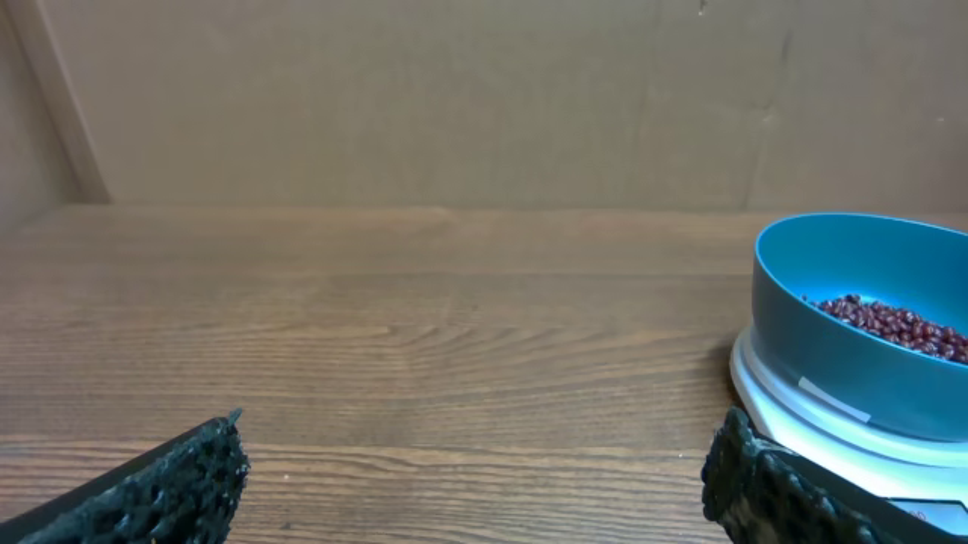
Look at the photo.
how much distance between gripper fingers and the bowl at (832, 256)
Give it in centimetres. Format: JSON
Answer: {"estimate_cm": 35.8}
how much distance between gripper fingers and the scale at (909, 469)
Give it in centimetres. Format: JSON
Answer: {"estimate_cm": 28.1}
